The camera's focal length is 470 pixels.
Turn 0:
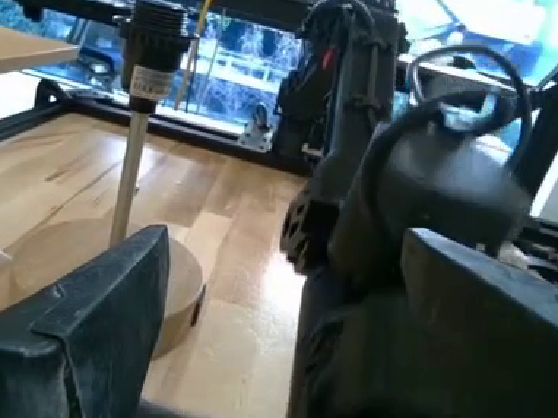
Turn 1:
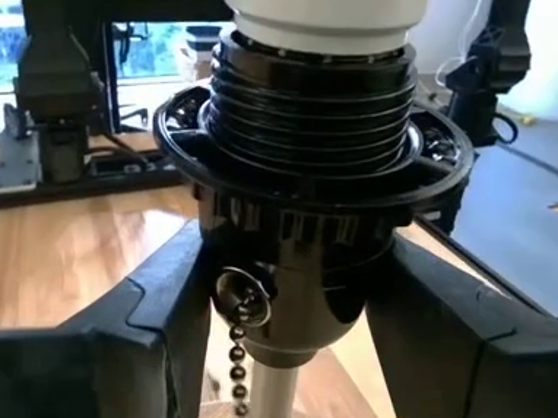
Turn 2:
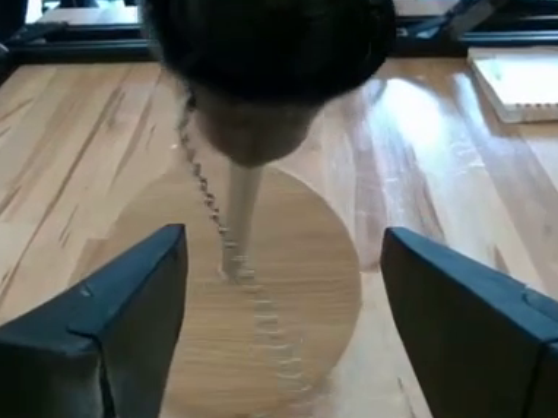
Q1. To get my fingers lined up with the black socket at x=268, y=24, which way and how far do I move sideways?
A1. 0.002 m to the left

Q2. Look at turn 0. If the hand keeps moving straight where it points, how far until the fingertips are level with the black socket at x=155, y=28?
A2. 0.206 m

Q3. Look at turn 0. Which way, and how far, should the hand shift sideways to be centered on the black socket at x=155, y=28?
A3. 0.060 m to the left

